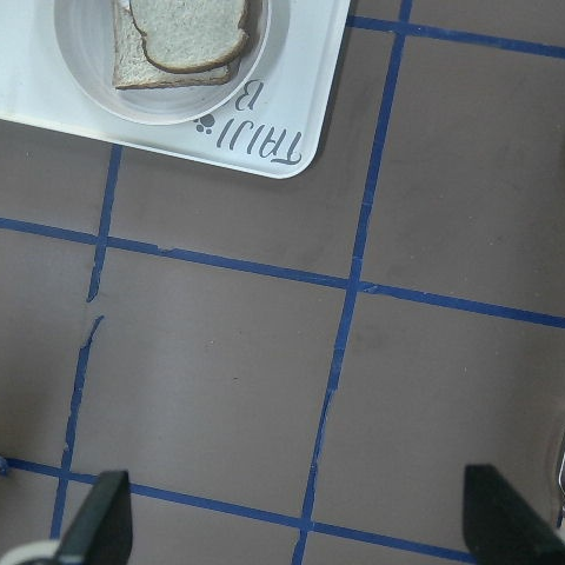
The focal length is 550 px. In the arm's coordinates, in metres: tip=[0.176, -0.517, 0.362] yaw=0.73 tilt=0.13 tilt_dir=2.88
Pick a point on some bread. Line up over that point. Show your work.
Bread: pixel (192, 35)
Going straight down, the gripper lands at: (295, 342)
Error right in the image ≈ -0.084 m
Error up in the image ≈ 0.272 m
Image right, in the arm's axes = (cos(yaw), sin(yaw)) = (cos(0.73), sin(0.73)) = (0.745, 0.667)
Image up, in the arm's axes = (-sin(yaw), cos(yaw)) = (-0.667, 0.745)
Move = error right · image right + error up · image up = -0.084 · (0.745, 0.667) + 0.272 · (-0.667, 0.745) = (-0.244, 0.147) m
New position = tip + move = (0.176, -0.517) + (-0.244, 0.147) = (-0.068, -0.370) m
Length of the move = √((-0.244)² + 0.147²) = 0.285 m
Lined up before moving (within 0.02 m)? 0.285 ≥ 0.02, so no
